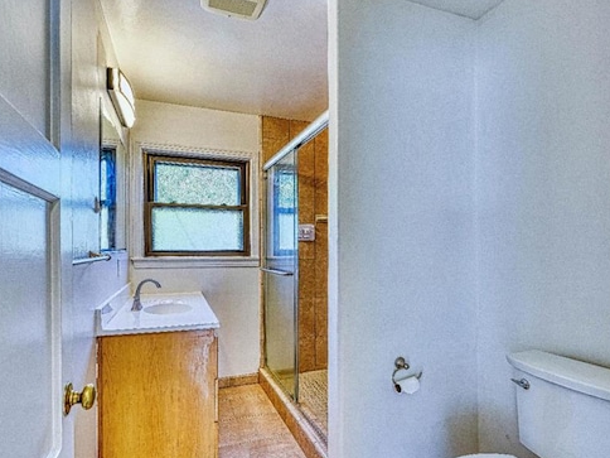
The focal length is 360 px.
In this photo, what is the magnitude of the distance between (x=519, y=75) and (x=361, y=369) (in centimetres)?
141

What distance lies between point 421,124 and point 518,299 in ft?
2.84

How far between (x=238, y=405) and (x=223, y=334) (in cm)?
56

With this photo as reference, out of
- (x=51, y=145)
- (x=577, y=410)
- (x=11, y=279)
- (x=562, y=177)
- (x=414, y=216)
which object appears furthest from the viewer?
(x=414, y=216)

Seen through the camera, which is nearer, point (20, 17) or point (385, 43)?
point (20, 17)

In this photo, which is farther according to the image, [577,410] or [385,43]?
[385,43]

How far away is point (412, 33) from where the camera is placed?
1.66m

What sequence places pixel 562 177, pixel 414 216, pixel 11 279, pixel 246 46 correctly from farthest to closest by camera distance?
pixel 246 46 > pixel 414 216 > pixel 562 177 > pixel 11 279

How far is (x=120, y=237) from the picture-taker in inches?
95.0

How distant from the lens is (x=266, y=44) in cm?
204

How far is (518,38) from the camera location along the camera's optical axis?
5.16 feet

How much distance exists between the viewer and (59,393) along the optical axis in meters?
0.67

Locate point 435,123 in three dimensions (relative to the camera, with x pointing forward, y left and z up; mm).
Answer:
(1688, -602, 491)

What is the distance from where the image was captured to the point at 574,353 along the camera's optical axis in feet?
4.37

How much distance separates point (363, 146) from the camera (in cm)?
154

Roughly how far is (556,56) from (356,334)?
52.7 inches

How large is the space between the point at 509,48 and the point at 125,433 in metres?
2.46

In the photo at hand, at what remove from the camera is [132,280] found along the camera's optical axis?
2729mm

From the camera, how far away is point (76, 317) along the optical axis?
116cm

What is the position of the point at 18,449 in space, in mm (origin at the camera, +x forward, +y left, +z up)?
(492, 401, -308)

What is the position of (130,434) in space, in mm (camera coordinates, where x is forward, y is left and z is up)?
(1656, 815, -958)

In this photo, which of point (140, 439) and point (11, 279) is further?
point (140, 439)

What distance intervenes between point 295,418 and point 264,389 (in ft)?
2.49
